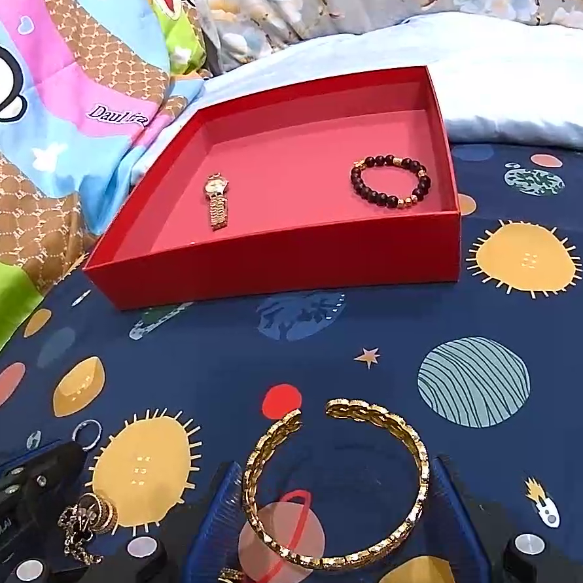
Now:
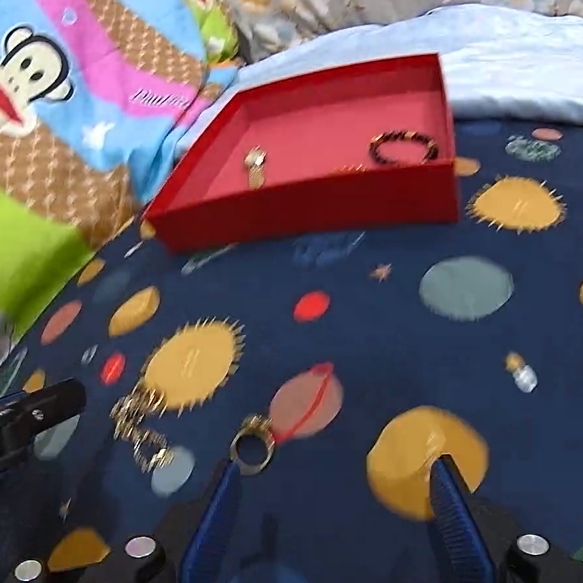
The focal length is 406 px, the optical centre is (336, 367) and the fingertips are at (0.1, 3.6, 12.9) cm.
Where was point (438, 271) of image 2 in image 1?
[439, 358]
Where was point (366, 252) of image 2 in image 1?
[348, 325]
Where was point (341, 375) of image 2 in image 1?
[320, 511]
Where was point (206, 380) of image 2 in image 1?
[159, 497]
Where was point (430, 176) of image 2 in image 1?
[429, 227]
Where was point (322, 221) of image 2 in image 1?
[297, 278]
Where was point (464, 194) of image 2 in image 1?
[465, 244]
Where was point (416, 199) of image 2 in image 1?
[411, 253]
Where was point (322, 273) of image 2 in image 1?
[295, 356]
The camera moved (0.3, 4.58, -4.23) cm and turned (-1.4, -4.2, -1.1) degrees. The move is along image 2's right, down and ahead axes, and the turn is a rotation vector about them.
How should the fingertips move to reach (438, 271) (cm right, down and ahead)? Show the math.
Match in image 1: (439, 358)
Lens distortion: small
With the camera's turn undone = (439, 358) rotated by (1.4, 4.2, 1.1) degrees = (472, 350)
Parallax in y = 350 − 271 = 79 px
Pixels from centre = 350 − 367 = -17 px
Depth = (focal length × move down − pixels from centre × move ahead) ÷ parallax = (406 × 4.58 − (-17) × (-4.23)) ÷ 79 = (1859.48 − 71.91) ÷ 79 = 1787.57 ÷ 79 = 22.6 cm
Right of the camera ≈ 6.0 cm
Down from the camera ≈ -5.6 cm
Offset = (right, down, depth) − fingertips = (6.0, -5.6, 22.6) − (0.1, 3.6, 12.9) = (5.9, -9.2, 9.7) cm
Between the fingers? no
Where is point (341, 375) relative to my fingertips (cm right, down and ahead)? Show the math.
Match in image 1: (320, 511)
Lens distortion: small
With the camera's turn undone = (320, 511) rotated by (1.4, 4.2, 1.1) degrees = (347, 500)
Parallax in y = 500 − 375 = 125 px
Pixels from centre = 500 − 367 = 133 px
Depth = (focal length × move down − pixels from centre × move ahead) ÷ parallax = (406 × 4.58 − 133 × (-4.23)) ÷ 125 = (1859.48 − (-562.59)) ÷ 125 = 2422.07 ÷ 125 = 19.4 cm
Right of the camera = (x − centre x) × depth ÷ focal length = (341 − 336) × 19.4 ÷ 406 = 0.2 cm
Down from the camera = (y − centre y) × depth ÷ focal length = (375 − 367) × 19.4 ÷ 406 = 0.4 cm
Offset = (right, down, depth) − fingertips = (0.2, 0.4, 19.4) − (0.1, 3.6, 12.9) = (0.1, -3.2, 6.5) cm
Between the fingers? no
